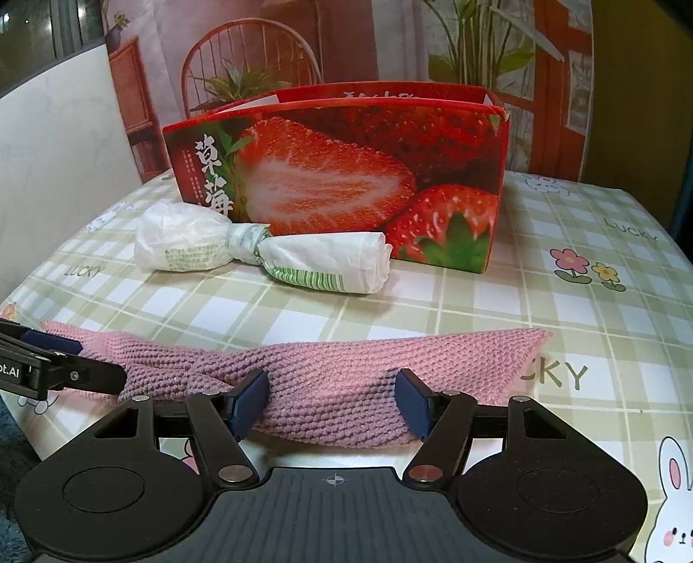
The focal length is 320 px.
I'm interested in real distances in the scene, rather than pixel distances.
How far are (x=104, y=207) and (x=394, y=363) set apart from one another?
1.246 metres

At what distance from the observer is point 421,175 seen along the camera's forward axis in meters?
0.201

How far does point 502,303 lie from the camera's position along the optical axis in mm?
208

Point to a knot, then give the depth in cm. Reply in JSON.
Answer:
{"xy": [260, 255], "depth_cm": 25.5}

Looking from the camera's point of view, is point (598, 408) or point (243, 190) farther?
point (243, 190)

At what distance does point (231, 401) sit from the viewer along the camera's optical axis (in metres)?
0.097

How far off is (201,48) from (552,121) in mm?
753

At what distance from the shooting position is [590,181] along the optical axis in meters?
0.411

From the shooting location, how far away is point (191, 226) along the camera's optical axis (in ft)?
0.877

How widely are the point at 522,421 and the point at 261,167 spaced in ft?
0.820

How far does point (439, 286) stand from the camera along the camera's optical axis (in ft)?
0.751

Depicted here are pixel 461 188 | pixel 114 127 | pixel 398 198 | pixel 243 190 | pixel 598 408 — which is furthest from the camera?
pixel 114 127

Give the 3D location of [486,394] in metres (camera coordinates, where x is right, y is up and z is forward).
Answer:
(0.068, -0.040, 0.126)

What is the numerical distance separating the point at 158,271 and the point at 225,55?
0.579 metres

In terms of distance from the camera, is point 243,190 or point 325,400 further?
point 243,190

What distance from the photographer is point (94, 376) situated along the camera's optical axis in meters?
0.143

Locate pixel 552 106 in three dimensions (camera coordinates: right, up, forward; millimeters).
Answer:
(367, 326, 369)

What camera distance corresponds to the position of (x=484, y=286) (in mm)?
224
